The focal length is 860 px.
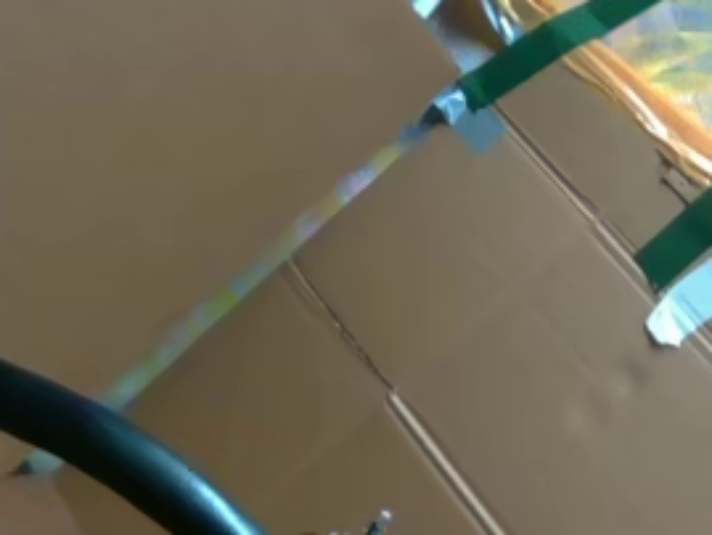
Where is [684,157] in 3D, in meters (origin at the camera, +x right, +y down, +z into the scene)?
(0.358, -0.120, 0.937)

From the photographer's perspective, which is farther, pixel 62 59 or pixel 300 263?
pixel 300 263

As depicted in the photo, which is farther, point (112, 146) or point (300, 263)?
point (300, 263)

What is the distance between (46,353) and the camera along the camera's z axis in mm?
892

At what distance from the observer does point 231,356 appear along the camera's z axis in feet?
3.560

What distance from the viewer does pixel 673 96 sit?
0.949 m

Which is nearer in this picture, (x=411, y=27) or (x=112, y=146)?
(x=112, y=146)

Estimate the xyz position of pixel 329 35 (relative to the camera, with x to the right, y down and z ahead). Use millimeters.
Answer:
(-23, -203, 755)

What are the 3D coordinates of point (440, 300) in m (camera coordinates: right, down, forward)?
(0.098, 0.039, 1.004)

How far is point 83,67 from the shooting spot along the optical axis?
1.980 feet

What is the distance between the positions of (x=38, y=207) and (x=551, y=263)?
55.1 centimetres

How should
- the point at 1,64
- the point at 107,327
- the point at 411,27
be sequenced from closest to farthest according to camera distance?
1. the point at 1,64
2. the point at 411,27
3. the point at 107,327

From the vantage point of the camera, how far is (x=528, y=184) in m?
0.988

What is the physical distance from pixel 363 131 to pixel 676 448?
0.476 metres

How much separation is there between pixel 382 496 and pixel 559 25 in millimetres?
579

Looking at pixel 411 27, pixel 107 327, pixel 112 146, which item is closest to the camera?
pixel 112 146

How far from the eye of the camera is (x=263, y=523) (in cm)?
104.3

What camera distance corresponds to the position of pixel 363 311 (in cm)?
103.3

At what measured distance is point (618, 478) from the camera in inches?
36.10

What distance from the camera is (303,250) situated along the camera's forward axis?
3.506ft

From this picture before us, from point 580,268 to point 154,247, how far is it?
1.516 ft

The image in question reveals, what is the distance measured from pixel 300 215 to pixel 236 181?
0.171 meters
